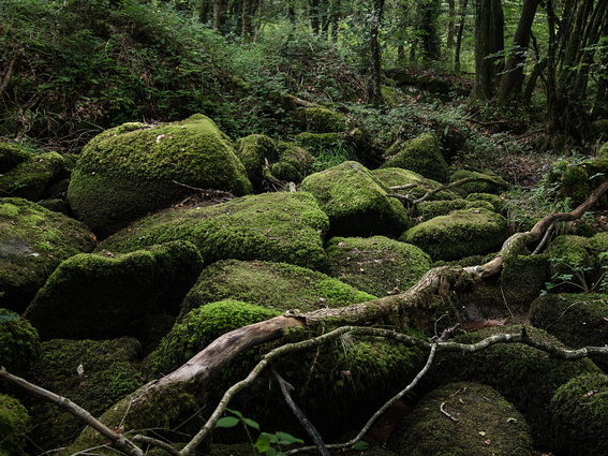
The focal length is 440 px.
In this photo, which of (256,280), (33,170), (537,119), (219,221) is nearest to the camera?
(256,280)

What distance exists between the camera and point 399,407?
297 centimetres

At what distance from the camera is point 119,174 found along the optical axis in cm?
546

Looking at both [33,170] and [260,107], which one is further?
[260,107]

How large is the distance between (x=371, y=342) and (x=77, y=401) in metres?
1.90

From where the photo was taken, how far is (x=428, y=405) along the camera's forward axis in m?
2.81

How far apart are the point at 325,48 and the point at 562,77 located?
19.1 ft

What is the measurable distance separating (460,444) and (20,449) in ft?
7.28

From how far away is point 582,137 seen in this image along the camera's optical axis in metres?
9.40

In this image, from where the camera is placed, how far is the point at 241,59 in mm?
9700

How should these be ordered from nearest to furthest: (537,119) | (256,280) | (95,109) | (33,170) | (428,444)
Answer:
(428,444), (256,280), (33,170), (95,109), (537,119)

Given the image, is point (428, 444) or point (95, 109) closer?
point (428, 444)

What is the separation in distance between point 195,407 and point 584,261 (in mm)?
4167

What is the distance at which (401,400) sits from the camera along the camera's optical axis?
3023mm

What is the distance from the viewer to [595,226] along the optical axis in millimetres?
5451

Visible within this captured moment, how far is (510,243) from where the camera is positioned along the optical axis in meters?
4.61

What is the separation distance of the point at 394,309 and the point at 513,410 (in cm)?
100

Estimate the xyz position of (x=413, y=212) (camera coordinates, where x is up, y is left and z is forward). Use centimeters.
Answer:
(22, -160, 624)

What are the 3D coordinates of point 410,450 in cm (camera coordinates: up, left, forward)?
(-128, -61, 246)

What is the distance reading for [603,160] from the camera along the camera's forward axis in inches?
233

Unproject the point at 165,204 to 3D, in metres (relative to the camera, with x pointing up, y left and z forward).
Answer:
(0.28, 1.64, 5.41)

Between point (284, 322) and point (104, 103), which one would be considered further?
point (104, 103)

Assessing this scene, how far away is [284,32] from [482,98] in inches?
225
